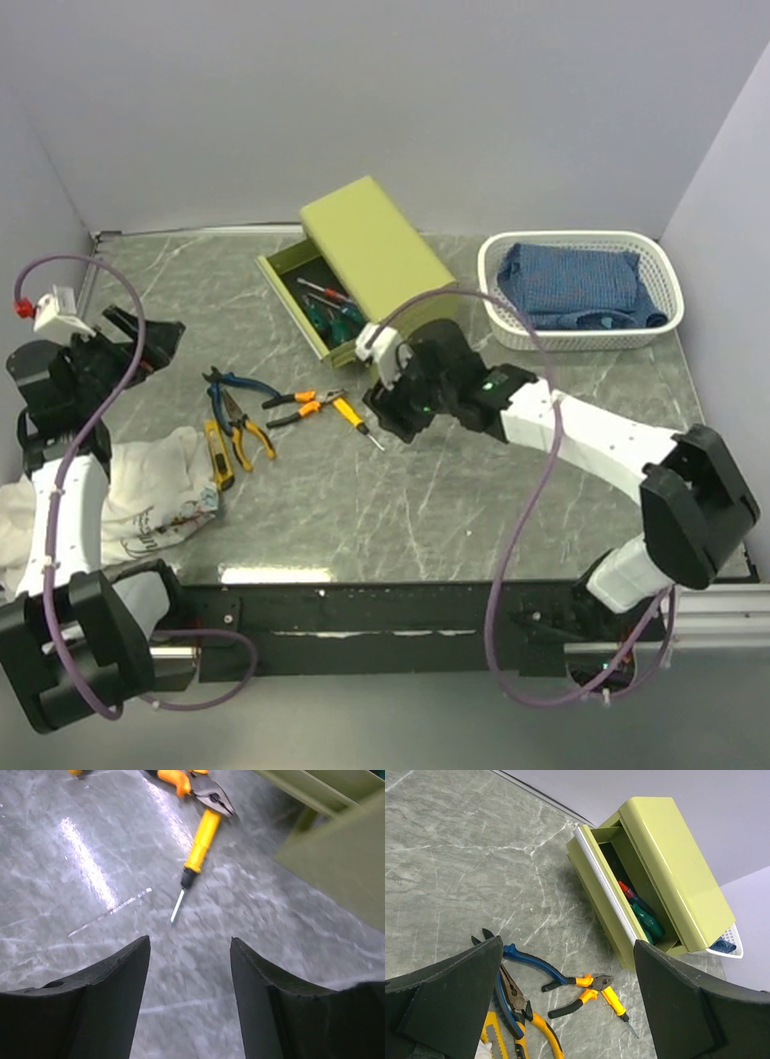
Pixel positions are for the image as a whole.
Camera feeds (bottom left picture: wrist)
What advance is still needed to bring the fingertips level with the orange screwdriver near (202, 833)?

132mm.

